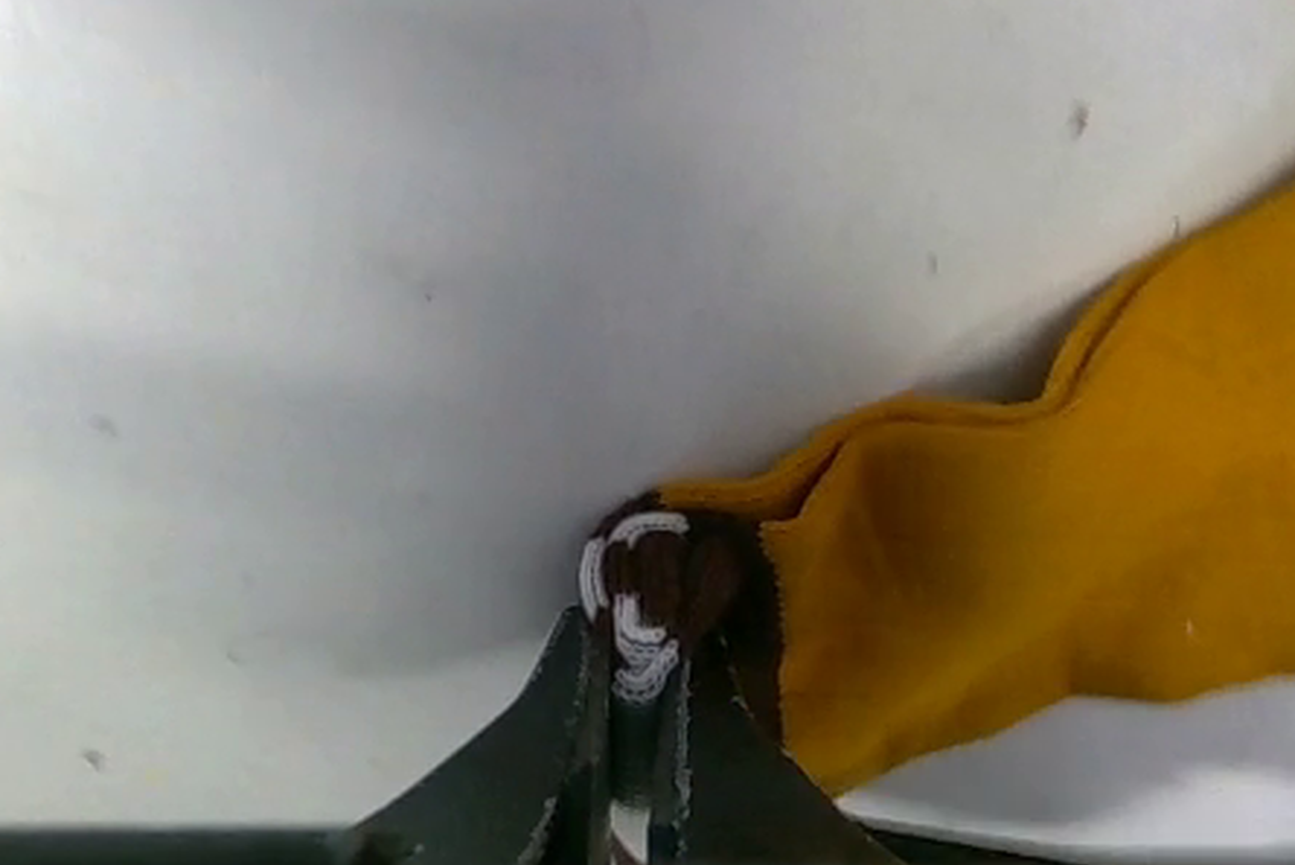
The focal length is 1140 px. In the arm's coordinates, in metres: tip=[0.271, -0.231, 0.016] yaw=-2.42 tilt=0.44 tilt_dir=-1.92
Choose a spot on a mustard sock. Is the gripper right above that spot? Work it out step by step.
Mustard sock: at (1270, 429)
Going straight down, the gripper lands at: (634, 597)
Gap right in the image ≈ 0.090 m
Gap up in the image ≈ 0.016 m
Image right, in the arm's axes = (cos(yaw), sin(yaw)) = (cos(-2.42), sin(-2.42)) = (-0.751, -0.661)
Image up, in the arm's axes = (-sin(yaw), cos(yaw)) = (0.661, -0.751)
Move = gap right * image right + gap up * image up = 0.090 * (-0.751, -0.661) + 0.016 * (0.661, -0.751) = (-0.057, -0.072) m
Target = tip + move = (0.271, -0.231) + (-0.057, -0.072) = (0.214, -0.303) m
Length of the move = sqrt((-0.057)^2 + (-0.072)^2) = 0.092 m
Lined up (within 0.02 m)? 0.092 >= 0.02, so no
